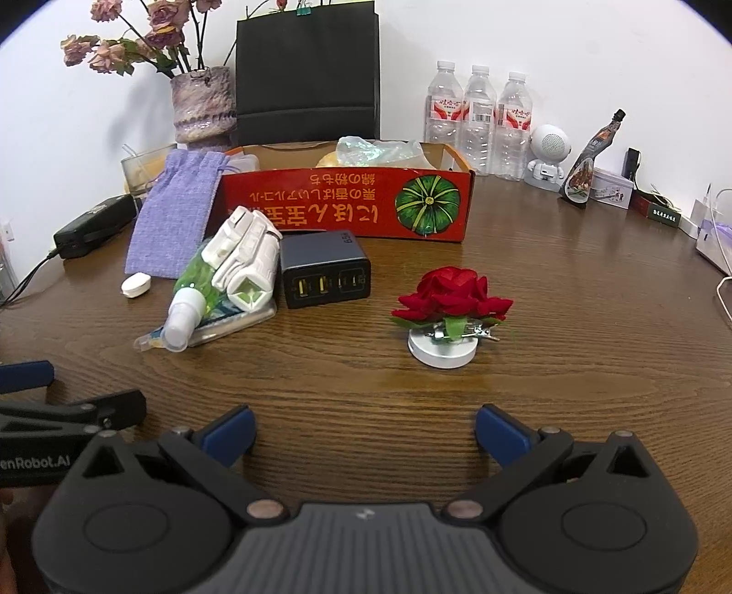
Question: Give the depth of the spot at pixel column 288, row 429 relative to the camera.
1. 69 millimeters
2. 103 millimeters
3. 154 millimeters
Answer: 3

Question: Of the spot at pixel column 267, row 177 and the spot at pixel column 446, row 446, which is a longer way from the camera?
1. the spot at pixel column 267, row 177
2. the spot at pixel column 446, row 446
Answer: 1

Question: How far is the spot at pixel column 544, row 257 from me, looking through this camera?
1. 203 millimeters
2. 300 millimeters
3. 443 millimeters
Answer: 2

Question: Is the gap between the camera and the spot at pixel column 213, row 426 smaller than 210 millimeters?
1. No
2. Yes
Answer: 2

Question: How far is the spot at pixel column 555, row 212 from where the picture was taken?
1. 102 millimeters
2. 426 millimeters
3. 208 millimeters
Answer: 2

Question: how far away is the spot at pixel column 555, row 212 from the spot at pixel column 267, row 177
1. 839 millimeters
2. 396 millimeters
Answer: 2

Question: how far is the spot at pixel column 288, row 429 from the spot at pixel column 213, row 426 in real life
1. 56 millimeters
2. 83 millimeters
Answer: 1

